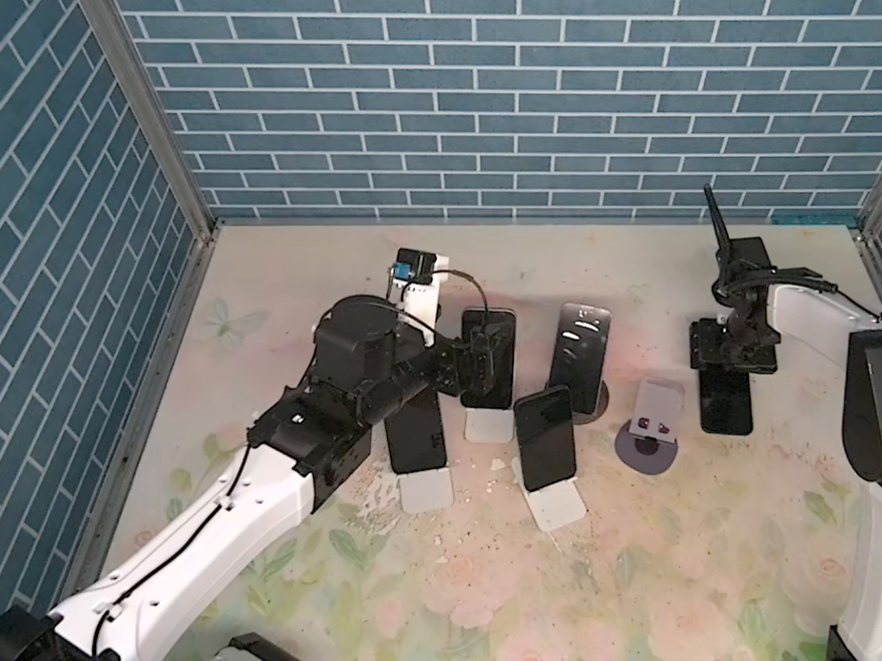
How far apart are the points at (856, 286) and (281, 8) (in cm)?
100.4
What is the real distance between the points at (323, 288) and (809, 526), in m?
0.799
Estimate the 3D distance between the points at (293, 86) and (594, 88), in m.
0.460
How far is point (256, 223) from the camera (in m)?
1.288
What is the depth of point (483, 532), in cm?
89.2
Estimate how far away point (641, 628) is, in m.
0.821
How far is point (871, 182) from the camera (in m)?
1.229
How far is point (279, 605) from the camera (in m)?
0.835
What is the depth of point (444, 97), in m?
1.083
